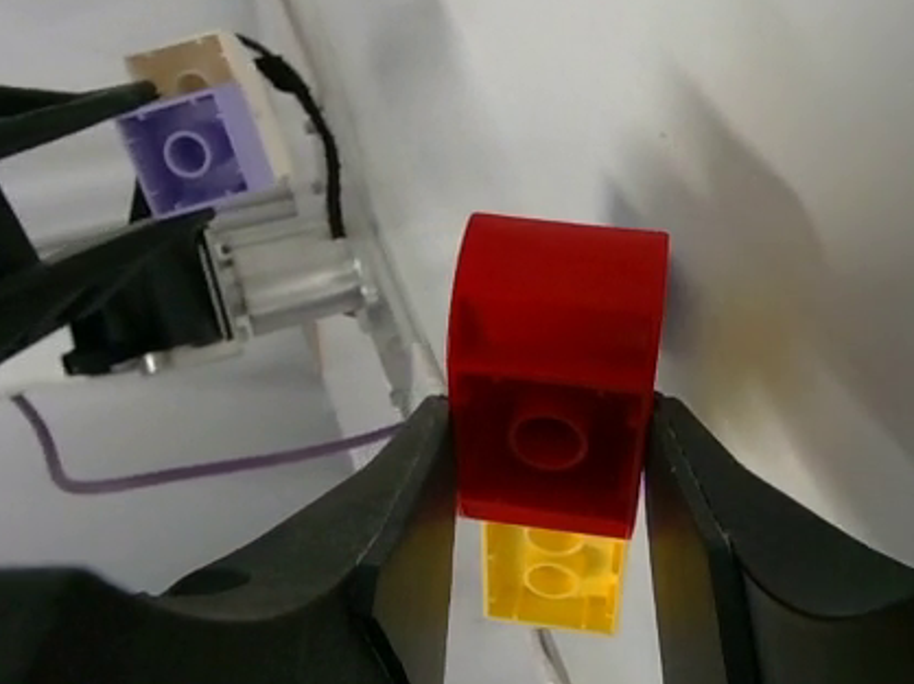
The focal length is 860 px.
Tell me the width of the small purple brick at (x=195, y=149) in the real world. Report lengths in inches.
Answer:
About 1.4 in.
